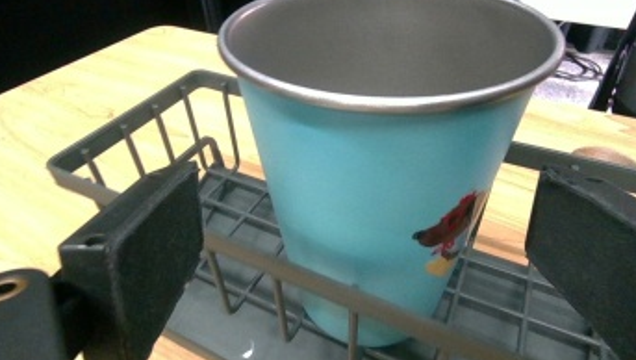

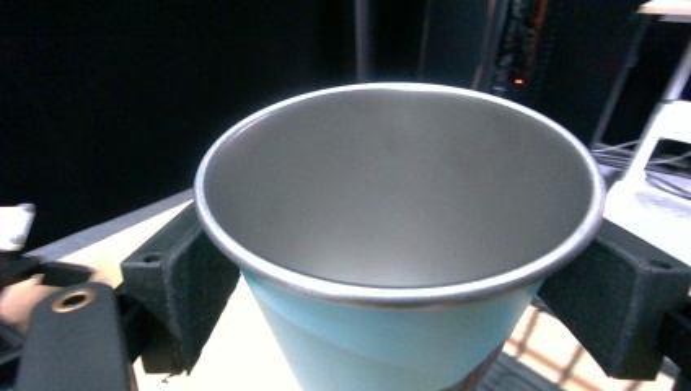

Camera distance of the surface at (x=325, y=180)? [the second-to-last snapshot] 9.5 centimeters
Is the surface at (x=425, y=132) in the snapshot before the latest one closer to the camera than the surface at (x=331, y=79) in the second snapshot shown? yes
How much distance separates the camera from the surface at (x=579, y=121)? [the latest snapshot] 150.4 centimeters
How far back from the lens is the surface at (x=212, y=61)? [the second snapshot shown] 108.9 centimeters
